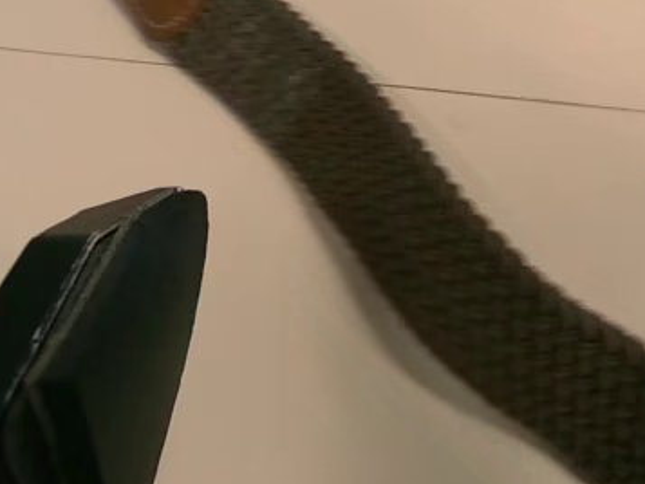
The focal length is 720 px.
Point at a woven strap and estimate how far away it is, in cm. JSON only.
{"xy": [568, 374], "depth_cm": 15.3}
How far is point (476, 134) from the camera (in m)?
0.185
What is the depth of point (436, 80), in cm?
19.6
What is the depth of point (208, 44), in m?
0.215
